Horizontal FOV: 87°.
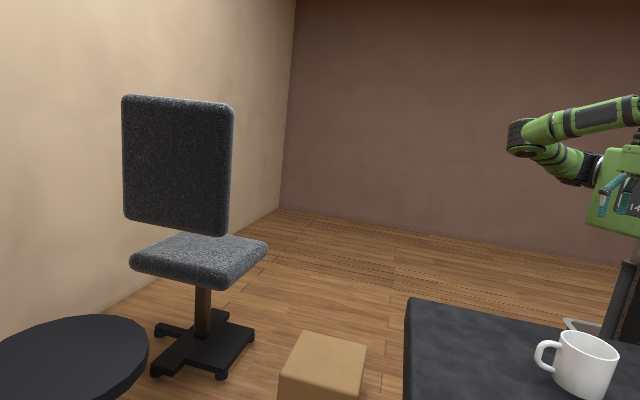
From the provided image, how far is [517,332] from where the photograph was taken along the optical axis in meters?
0.773

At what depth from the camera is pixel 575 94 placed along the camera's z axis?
11.649 ft

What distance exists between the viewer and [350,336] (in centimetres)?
198.2

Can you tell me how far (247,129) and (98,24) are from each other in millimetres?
1755

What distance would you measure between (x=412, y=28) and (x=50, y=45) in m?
3.449

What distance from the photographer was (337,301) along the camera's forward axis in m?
2.354

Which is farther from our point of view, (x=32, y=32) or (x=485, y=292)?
(x=485, y=292)

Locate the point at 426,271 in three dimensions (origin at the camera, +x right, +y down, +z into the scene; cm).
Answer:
(95.0, 63.8, 303.4)

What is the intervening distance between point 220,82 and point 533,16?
324.0cm

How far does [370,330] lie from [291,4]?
3.639m

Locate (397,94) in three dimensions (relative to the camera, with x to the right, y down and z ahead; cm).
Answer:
(90.6, -123.4, 397.9)

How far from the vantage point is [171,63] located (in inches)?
85.98

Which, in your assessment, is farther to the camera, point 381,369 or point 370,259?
point 370,259

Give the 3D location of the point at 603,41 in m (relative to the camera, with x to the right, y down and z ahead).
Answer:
(2.839, -1.587, 3.407)

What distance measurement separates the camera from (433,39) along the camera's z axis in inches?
148.67

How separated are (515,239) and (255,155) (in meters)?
3.132

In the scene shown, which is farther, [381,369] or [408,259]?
[408,259]

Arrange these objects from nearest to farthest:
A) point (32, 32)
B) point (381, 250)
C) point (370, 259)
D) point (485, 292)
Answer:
point (32, 32), point (485, 292), point (370, 259), point (381, 250)

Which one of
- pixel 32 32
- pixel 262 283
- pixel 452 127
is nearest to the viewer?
pixel 32 32

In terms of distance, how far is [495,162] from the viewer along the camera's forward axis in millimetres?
3862

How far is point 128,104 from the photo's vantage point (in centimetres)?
124.8

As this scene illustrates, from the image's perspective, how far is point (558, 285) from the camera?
10.017ft

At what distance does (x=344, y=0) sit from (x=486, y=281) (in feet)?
11.052
